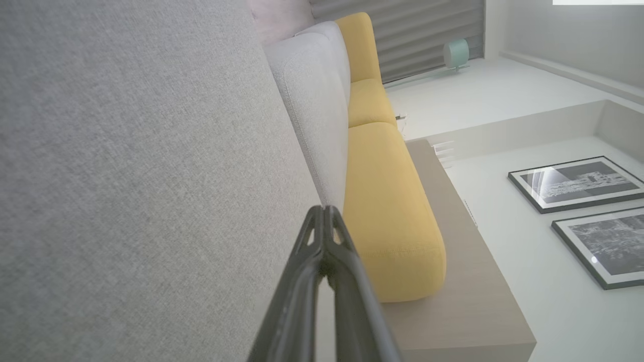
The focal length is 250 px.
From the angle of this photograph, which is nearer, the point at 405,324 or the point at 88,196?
the point at 88,196

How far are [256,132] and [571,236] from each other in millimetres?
1683

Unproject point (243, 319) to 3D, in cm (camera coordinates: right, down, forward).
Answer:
(-6.7, 10.9, 20.9)

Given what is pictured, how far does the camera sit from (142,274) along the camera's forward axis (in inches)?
5.43

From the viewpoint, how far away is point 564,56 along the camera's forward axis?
2351 mm

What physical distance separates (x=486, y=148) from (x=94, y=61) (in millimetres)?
2331

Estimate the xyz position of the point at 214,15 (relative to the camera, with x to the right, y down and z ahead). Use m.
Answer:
(-0.112, -0.185, 0.251)

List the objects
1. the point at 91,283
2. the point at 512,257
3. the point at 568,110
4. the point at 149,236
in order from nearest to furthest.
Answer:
the point at 91,283 < the point at 149,236 < the point at 512,257 < the point at 568,110

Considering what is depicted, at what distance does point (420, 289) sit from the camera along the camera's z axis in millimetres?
866

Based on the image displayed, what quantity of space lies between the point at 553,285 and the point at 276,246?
1.433 meters

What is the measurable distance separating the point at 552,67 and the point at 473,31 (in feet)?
3.870

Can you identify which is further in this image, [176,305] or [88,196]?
[176,305]

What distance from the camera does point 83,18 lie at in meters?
0.125

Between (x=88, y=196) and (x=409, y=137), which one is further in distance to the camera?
(x=409, y=137)

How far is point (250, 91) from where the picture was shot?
29.1cm

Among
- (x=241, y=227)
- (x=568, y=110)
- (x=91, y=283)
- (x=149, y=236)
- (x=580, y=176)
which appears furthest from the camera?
(x=568, y=110)

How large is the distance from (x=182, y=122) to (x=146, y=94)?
29 millimetres

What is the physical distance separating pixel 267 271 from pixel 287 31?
2.088 m

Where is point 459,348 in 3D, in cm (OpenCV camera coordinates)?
(45.2, 51.4, 78.6)

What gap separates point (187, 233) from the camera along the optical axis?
0.170m

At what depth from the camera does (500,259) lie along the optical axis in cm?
126.8

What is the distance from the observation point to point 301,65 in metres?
0.678

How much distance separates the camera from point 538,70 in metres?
2.406
